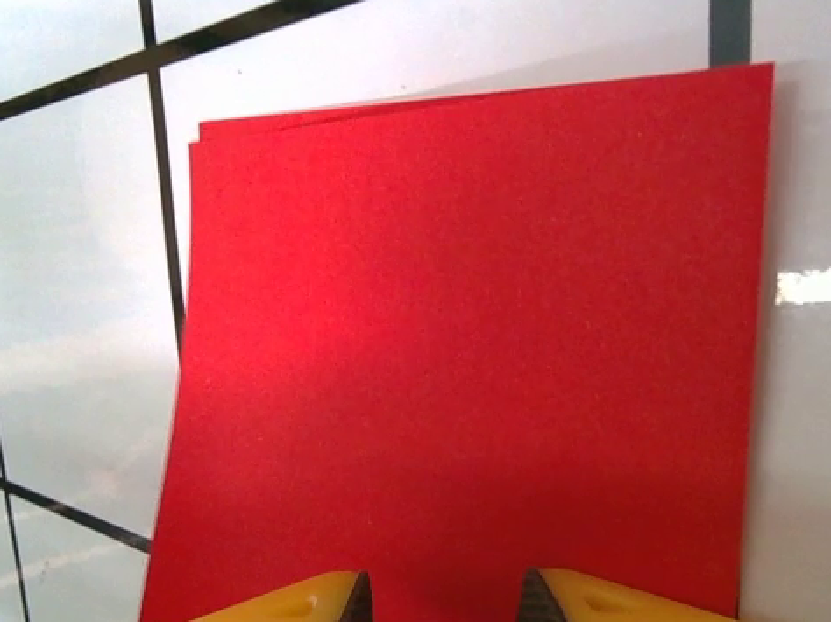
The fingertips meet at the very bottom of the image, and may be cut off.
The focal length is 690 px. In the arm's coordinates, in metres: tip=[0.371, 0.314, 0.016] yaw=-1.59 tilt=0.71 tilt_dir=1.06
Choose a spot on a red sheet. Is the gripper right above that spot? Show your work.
Red sheet: pixel (467, 368)
Where the gripper would land: (470, 592)
Offset right in the picture ≈ 0.000 m
Offset up in the picture ≈ 0.032 m
Picture right, in the arm's axes = (cos(yaw), sin(yaw)) = (cos(-1.59), sin(-1.59)) = (-0.019, -1.000)
Picture up, in the arm's axes = (-sin(yaw), cos(yaw)) = (1.000, -0.019)
Move = offset right × picture right + offset up × picture up = 0.000 × (-0.019, -1.000) + 0.032 × (1.000, -0.019) = (0.032, -0.001) m
New position = tip + move = (0.371, 0.314) + (0.032, -0.001) = (0.403, 0.313) m
Length of the move = √(0.032² + (-0.001)²) = 0.032 m
Lined up (within 0.02 m)? 0.032 ≥ 0.02, so no
